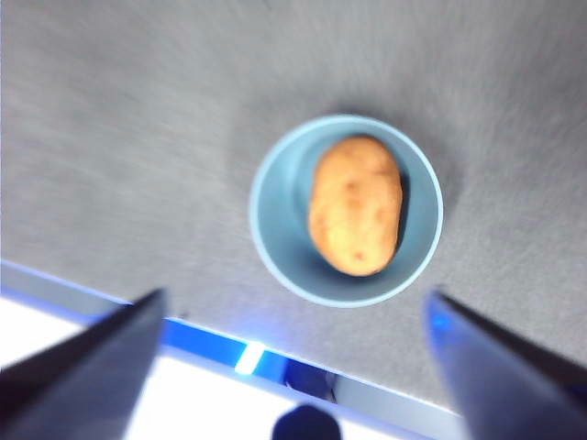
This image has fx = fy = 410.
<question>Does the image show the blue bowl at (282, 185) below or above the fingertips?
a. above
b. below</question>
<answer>a</answer>
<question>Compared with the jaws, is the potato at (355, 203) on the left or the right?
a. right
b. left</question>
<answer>a</answer>
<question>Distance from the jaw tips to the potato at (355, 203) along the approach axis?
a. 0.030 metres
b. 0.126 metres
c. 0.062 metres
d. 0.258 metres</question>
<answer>b</answer>
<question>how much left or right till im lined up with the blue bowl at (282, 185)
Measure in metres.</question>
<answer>left: 0.013 metres</answer>
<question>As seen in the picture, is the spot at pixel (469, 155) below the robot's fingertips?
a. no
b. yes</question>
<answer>a</answer>
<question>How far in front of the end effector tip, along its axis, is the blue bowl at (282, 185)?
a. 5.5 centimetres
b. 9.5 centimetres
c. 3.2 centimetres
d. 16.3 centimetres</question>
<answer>d</answer>
